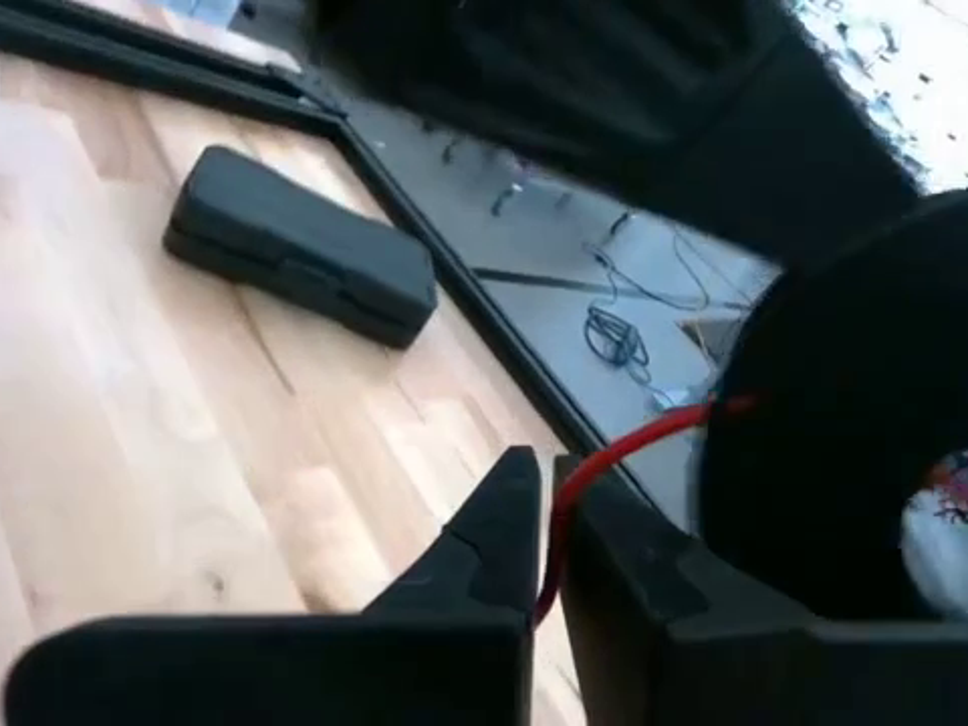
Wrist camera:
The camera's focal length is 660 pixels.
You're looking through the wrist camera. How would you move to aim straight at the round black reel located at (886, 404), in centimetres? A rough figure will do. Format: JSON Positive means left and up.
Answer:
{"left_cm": -5, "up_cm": 2}
